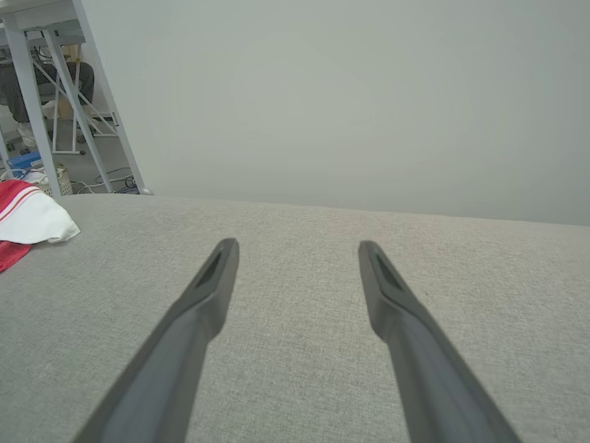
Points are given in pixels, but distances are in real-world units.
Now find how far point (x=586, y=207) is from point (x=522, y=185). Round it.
5 inches.

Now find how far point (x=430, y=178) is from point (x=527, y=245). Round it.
11 inches.

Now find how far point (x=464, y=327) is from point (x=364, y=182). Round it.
17 inches.

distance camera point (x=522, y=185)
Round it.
22 inches.

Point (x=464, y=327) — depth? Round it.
10 inches.

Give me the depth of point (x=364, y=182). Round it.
26 inches.

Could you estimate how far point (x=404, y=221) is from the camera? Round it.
16 inches.

